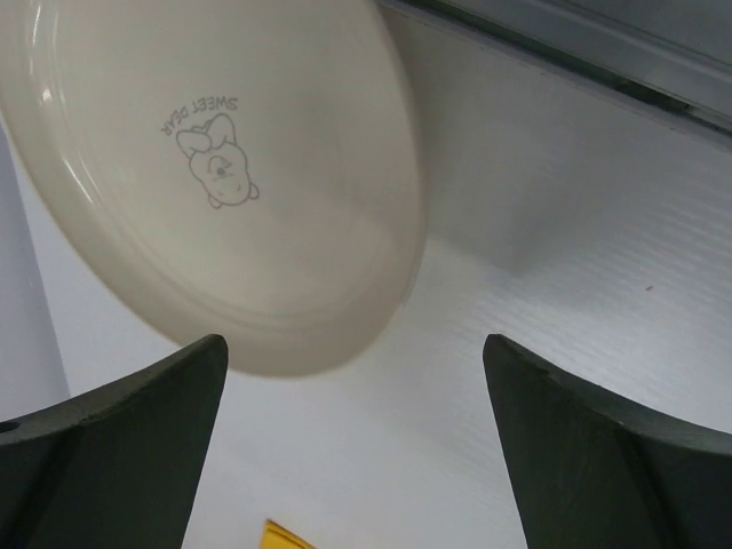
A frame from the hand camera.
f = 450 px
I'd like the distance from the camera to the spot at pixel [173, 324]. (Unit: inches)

9.9 inches

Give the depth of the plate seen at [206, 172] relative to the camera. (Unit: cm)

19.6 centimetres

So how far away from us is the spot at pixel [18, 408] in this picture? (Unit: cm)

37.1 centimetres

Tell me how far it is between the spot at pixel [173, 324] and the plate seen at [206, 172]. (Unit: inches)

3.9 inches

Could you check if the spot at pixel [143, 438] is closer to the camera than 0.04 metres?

Nope

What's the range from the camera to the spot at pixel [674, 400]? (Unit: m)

0.155 metres

